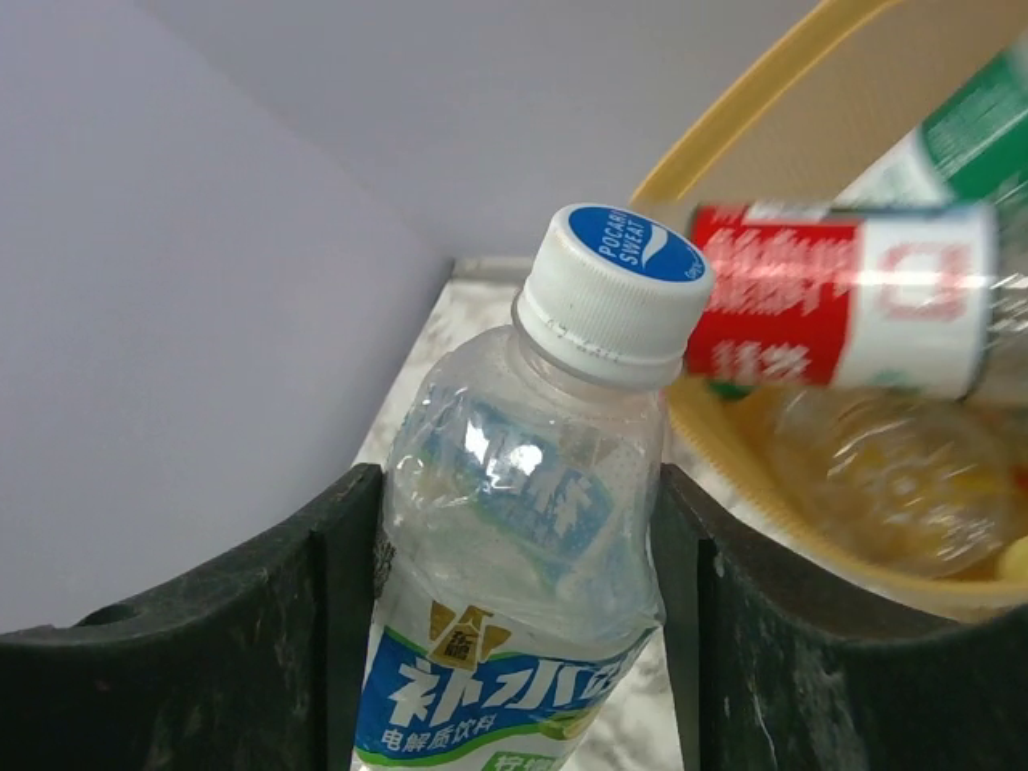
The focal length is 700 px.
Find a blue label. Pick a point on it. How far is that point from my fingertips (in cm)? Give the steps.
Where the fingertips would meet: pixel (516, 476), depth ≈ 14.9 cm
Blue label: pixel (649, 249), depth ≈ 13.0 cm
Forward = object depth − fingertip depth = 13.0 − 14.9 = -1.9 cm
Right of the fingertips ≈ 2.6 cm
Down from the fingertips ≈ -4.4 cm
Distance = √(forward² + right² + down²) = √((-1.9)² + 2.6² + (-4.4)²) = 5.5 cm
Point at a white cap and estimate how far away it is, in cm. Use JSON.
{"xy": [615, 293], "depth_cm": 12.1}
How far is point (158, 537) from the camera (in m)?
0.765
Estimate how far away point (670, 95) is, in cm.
48.7
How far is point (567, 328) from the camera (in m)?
0.127
